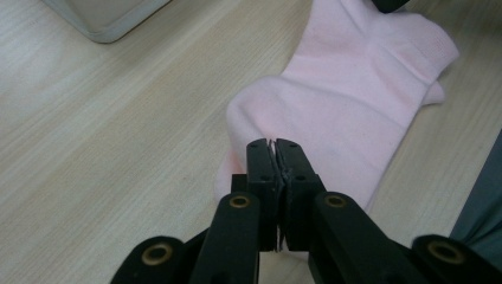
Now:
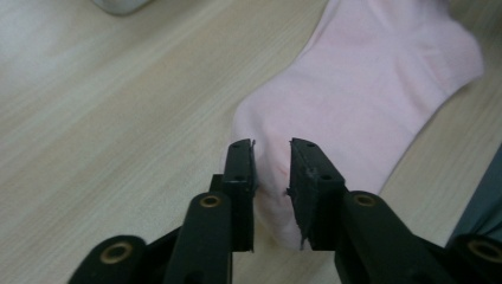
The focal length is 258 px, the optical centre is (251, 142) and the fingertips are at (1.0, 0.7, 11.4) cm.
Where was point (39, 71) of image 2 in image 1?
[31, 106]
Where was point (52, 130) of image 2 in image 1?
[46, 165]
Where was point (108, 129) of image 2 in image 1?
[101, 161]
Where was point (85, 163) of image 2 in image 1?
[81, 197]
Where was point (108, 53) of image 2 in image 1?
[97, 83]
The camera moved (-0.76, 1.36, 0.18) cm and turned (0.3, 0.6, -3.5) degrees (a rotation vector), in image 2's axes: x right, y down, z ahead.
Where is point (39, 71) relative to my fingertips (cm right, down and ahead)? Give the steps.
In image 1: (31, 106)
Lens distortion: small
Without the rotation = (31, 106) rotated by (-0.3, -0.6, 3.5) degrees = (29, 94)
Parallax in y = 94 − 71 = 23 px
Pixels from centre = 94 − 142 = -48 px
Depth = (focal length × move down − pixels from centre × move ahead) / parallax = (258 × 1.36 − (-48) × 0.18) / 23 = (350.88 − (-8.64)) / 23 = 359.52 / 23 = 15.6 cm
Right of the camera = (x − centre x) × depth / focal length = (39 − 251) × 15.6 / 258 = -12.8 cm
Down from the camera = (y − centre y) × depth / focal length = (71 − 142) × 15.6 / 258 = -4.3 cm
Offset = (right, down, depth) − fingertips = (-12.8, -4.3, 15.6) − (1.0, 0.7, 11.4) = (-13.8, -5.0, 4.2) cm
If I closed now, would that point be between the fingertips? no
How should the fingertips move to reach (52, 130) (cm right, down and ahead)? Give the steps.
In image 1: (46, 165)
Lens distortion: small
Without the rotation = (46, 165) rotated by (-0.3, -0.6, 3.5) degrees = (40, 154)
Parallax in y = 154 − 130 = 24 px
Pixels from centre = 154 − 142 = 12 px
Depth = (focal length × move down − pixels from centre × move ahead) / parallax = (258 × 1.36 − 12 × 0.18) / 24 = (350.88 − 2.16) / 24 = 348.72 / 24 = 14.5 cm
Right of the camera = (x − centre x) × depth / focal length = (52 − 251) × 14.5 / 258 = -11.2 cm
Down from the camera = (y − centre y) × depth / focal length = (130 − 142) × 14.5 / 258 = -0.7 cm
Offset = (right, down, depth) − fingertips = (-11.2, -0.7, 14.5) − (1.0, 0.7, 11.4) = (-12.2, -1.4, 3.1) cm
If I closed now, would that point be between the fingertips? no
